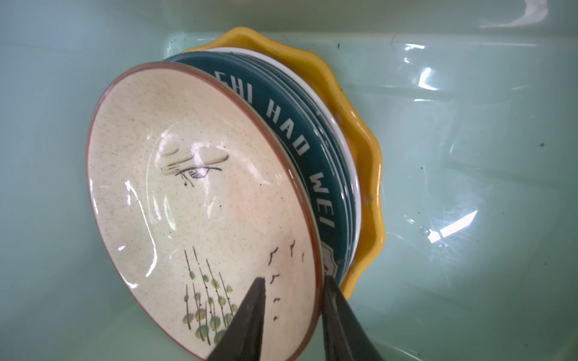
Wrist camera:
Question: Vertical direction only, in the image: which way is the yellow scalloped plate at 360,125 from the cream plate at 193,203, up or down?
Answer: up

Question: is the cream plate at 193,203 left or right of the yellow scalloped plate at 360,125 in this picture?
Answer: left

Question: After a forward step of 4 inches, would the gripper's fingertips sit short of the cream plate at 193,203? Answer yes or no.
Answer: no

